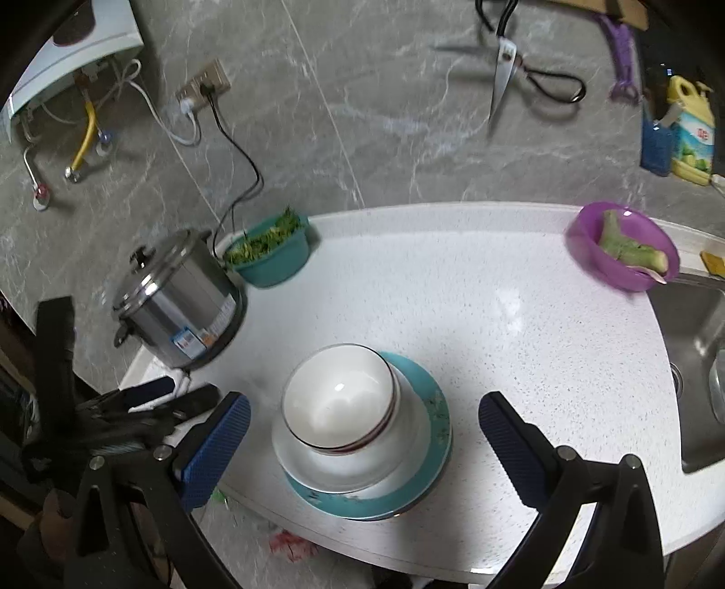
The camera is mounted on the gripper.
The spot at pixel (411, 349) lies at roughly 38 cm from the camera.
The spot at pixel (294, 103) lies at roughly 39 cm from the camera.
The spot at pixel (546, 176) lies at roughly 37 cm from the camera.
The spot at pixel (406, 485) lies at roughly 23 cm from the camera.
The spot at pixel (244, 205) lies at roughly 62 cm from the camera.
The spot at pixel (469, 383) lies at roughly 32 cm from the camera.
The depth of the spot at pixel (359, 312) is 46 cm.
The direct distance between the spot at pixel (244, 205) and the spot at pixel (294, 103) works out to 31 cm.
